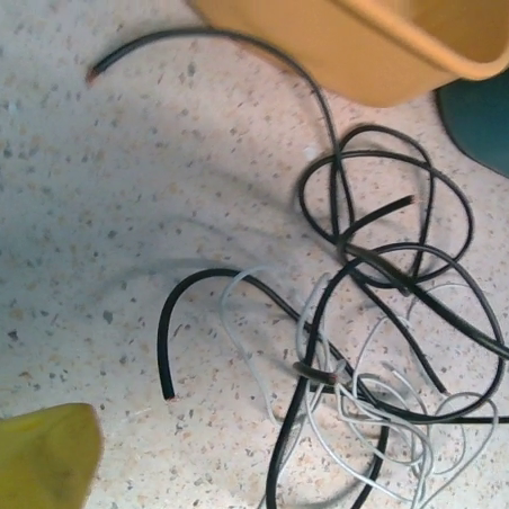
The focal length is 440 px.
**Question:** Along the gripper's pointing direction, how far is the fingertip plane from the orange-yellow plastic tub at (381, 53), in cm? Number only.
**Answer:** 12.6

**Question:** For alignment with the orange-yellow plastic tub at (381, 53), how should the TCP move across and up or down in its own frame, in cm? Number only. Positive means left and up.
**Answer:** [-2.8, 7.1]

